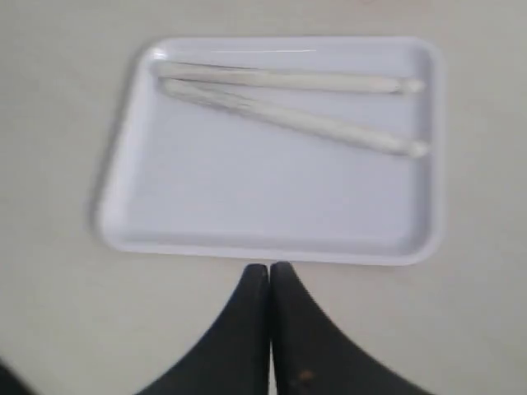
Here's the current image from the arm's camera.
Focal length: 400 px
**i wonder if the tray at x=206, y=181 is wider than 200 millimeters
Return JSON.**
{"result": true}

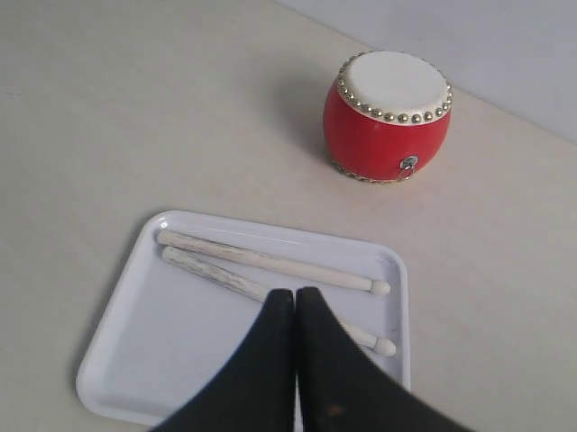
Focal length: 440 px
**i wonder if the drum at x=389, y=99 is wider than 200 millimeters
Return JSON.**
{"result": false}

